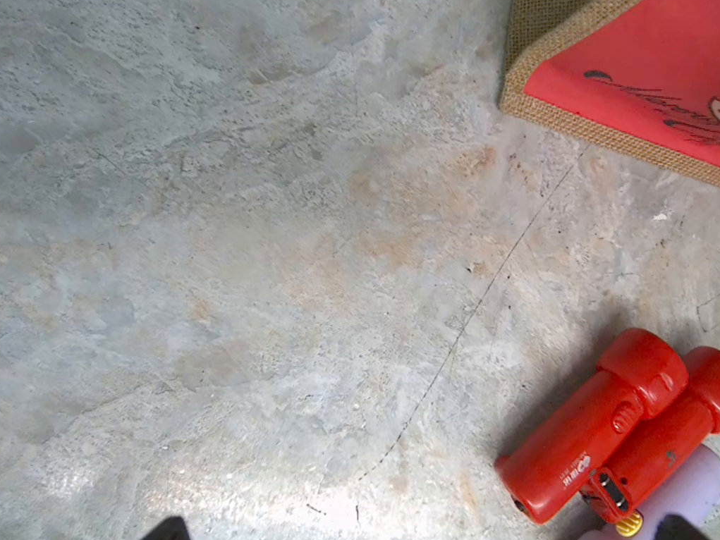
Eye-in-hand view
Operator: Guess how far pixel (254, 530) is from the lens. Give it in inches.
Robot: 9.9 in.
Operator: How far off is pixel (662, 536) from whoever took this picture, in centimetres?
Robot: 8.4 cm.
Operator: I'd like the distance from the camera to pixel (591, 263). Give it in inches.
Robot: 11.4 in.
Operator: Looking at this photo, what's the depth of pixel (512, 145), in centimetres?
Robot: 27.9 cm.
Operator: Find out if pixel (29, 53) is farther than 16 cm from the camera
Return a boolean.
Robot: True
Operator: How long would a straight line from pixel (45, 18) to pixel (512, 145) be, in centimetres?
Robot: 24.2 cm.
